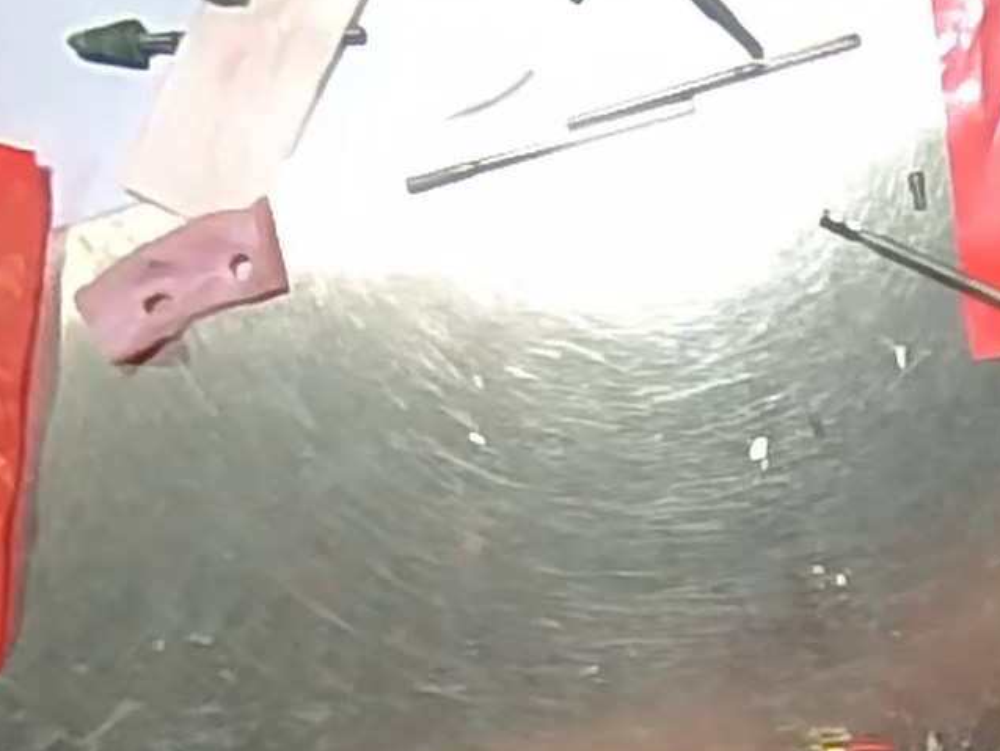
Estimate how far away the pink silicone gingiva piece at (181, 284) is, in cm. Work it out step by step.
Edge pixels: (86, 333), (278, 237)
Physical size ≈ 3.2 cm
Size in the image = √((278 − 86)² + (333 − 237)²) = 215 px
Focal length ≈ 1240 px
Distance = focal length × physical size / size in the image = 1240 × 3.2 / 215 = 18.5 cm
